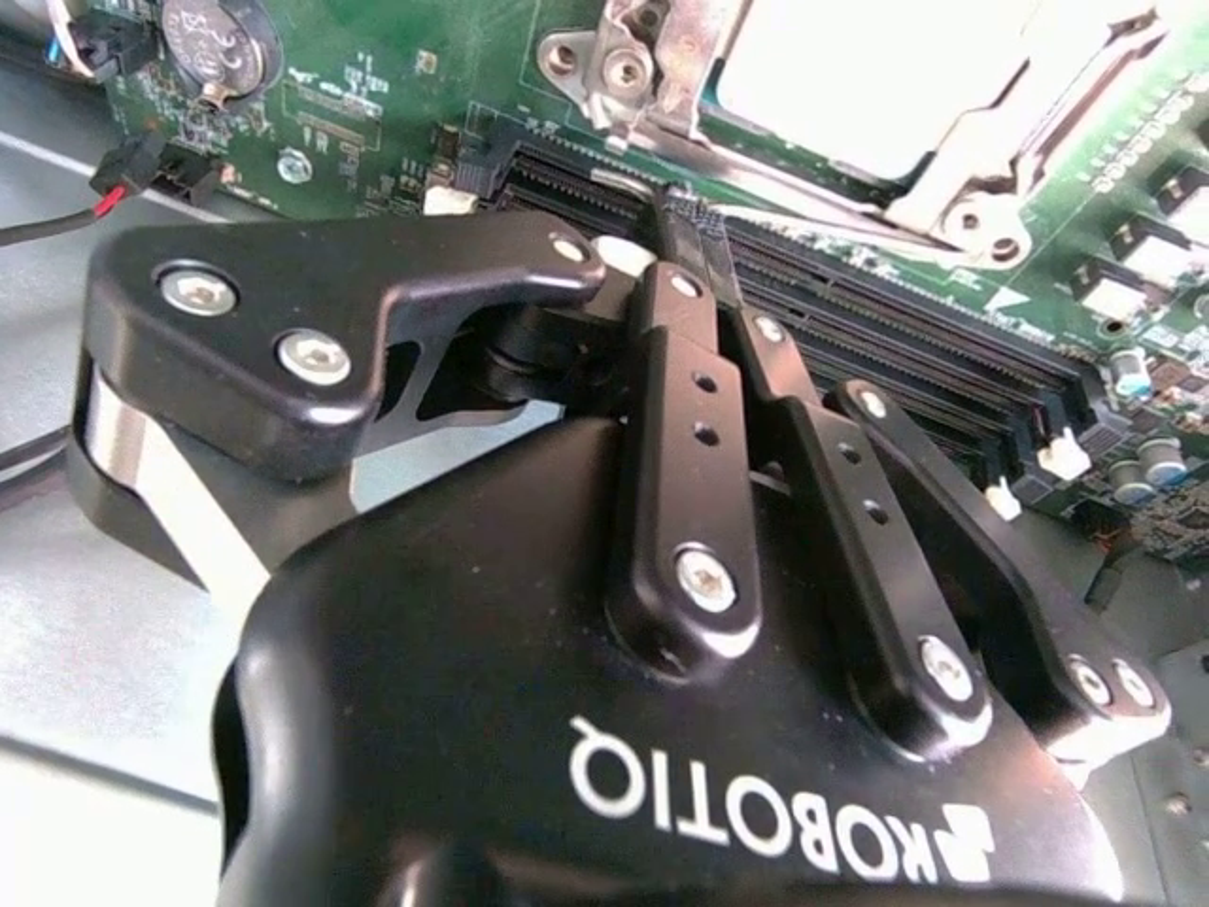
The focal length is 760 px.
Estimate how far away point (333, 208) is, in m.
0.18
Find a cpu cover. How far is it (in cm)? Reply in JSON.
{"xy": [992, 142], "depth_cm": 12.8}
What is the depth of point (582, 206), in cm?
15.8
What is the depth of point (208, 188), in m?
0.18
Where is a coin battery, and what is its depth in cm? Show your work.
Position in the image: (206, 42)
Edges: (169, 53), (282, 53)
Apparent size = 282 - 169 = 113 px
True size ~ 2.3 cm
Depth = focal length * true size / apparent size = 760 * 2.3 / 113 = 15.5 cm
